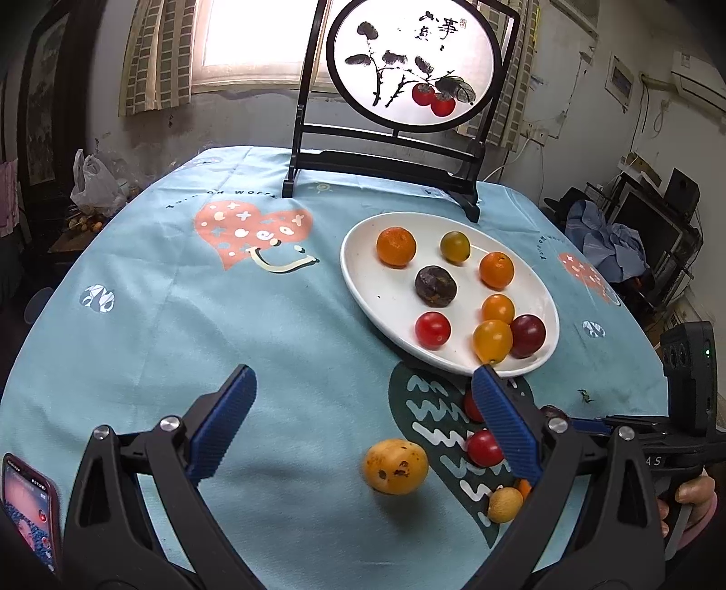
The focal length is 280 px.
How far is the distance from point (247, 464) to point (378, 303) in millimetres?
180

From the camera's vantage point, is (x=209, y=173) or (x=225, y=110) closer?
(x=209, y=173)

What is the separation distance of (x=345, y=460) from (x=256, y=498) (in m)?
0.065

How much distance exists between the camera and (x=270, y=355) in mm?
203

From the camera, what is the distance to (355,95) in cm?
40.4

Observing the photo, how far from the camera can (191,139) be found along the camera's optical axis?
87.7 cm

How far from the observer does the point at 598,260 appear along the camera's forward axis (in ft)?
2.633

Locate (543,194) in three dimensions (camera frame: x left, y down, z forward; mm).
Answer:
(-943, -490, 1176)

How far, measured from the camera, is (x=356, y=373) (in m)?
0.209

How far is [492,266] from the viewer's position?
30.8 centimetres

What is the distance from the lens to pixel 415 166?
49.1 centimetres

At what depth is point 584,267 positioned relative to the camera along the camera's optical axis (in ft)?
1.427

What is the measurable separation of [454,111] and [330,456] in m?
0.518

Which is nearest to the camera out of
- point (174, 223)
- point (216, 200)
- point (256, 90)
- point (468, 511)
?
point (468, 511)

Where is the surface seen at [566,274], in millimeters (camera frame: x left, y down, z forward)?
(-357, -23, 394)

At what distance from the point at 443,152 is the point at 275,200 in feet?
1.051

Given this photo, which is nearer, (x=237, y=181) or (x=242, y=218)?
(x=242, y=218)

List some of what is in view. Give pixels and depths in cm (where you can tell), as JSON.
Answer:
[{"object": "round painted screen", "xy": [411, 68], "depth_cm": 36.2}, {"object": "phone", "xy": [30, 508]}, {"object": "blue tablecloth", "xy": [159, 341], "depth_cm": 18.2}]
